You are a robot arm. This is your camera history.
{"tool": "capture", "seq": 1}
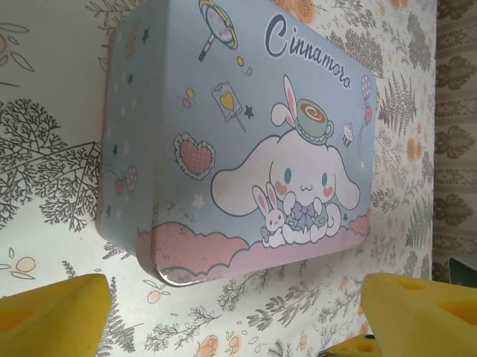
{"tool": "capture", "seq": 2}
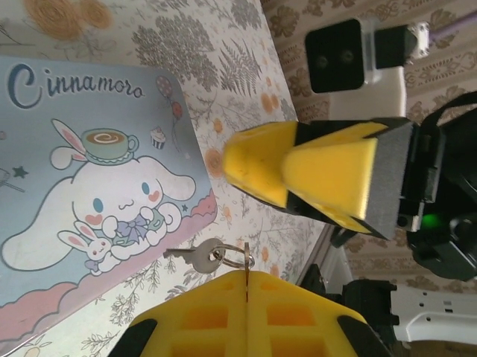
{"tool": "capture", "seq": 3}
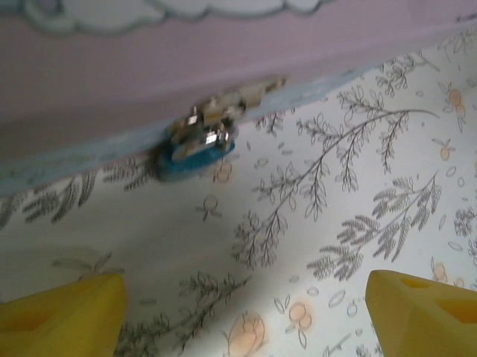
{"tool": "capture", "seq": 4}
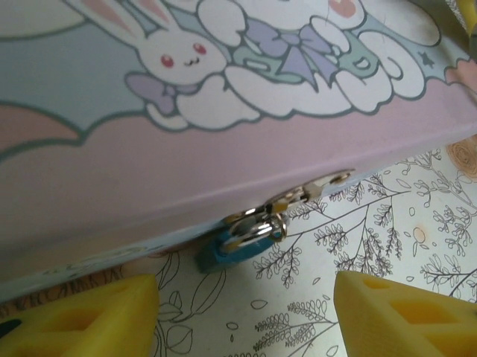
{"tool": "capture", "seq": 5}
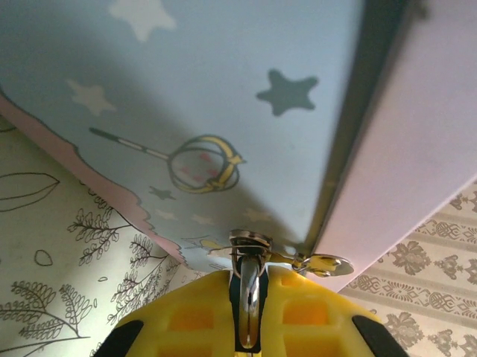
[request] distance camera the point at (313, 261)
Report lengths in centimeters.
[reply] The distance from the camera to the point at (313, 261) comes out to 8.4 cm.
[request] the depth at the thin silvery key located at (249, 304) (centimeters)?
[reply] Judging by eye, the thin silvery key located at (249, 304) is 6.9 cm from the camera.
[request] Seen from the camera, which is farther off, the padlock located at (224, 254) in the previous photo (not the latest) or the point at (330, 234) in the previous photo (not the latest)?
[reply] Comparing the padlock located at (224, 254) in the previous photo (not the latest) with the point at (330, 234) in the previous photo (not the latest), the object at greater depth is the point at (330, 234) in the previous photo (not the latest).
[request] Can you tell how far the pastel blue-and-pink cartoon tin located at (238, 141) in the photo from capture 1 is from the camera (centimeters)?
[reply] The pastel blue-and-pink cartoon tin located at (238, 141) in the photo from capture 1 lies at roughly 12.6 cm from the camera.
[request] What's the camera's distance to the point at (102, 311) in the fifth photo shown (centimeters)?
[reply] Relative to the camera, the point at (102, 311) in the fifth photo shown sits at a depth of 10.3 cm.
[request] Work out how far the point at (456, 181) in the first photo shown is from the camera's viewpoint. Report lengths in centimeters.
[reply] The point at (456, 181) in the first photo shown sits 58.5 cm from the camera.
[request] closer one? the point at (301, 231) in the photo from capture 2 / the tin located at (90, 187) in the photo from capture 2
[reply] Of the point at (301, 231) in the photo from capture 2 and the tin located at (90, 187) in the photo from capture 2, nearest the camera position is the tin located at (90, 187) in the photo from capture 2.
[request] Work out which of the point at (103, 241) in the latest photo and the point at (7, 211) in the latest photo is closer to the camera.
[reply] Measured from the camera, the closer of the point at (103, 241) in the latest photo and the point at (7, 211) in the latest photo is the point at (7, 211) in the latest photo.
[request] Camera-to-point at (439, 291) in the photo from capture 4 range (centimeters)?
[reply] The image puts the point at (439, 291) in the photo from capture 4 at a depth of 15.1 cm.
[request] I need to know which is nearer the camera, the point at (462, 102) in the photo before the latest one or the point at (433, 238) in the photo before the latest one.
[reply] Comparing the point at (462, 102) in the photo before the latest one with the point at (433, 238) in the photo before the latest one, the nearer to the camera is the point at (462, 102) in the photo before the latest one.
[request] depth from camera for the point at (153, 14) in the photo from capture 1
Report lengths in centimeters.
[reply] The distance from the camera to the point at (153, 14) in the photo from capture 1 comes out to 11.4 cm.
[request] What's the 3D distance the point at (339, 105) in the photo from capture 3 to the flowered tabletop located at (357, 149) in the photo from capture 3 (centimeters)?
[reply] The vector from the point at (339, 105) in the photo from capture 3 to the flowered tabletop located at (357, 149) in the photo from capture 3 has a length of 2.5 cm.
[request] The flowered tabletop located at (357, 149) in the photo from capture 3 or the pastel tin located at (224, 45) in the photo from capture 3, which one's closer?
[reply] Of the pastel tin located at (224, 45) in the photo from capture 3 and the flowered tabletop located at (357, 149) in the photo from capture 3, the one in front from the camera's view is the pastel tin.
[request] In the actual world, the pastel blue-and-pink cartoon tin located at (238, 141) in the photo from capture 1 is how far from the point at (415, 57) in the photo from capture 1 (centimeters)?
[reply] The pastel blue-and-pink cartoon tin located at (238, 141) in the photo from capture 1 and the point at (415, 57) in the photo from capture 1 are 50.6 cm apart.
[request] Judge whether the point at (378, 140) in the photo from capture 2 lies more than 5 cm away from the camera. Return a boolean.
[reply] True
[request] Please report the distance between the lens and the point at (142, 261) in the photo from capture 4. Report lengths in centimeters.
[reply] The depth at the point at (142, 261) in the photo from capture 4 is 10.1 cm.
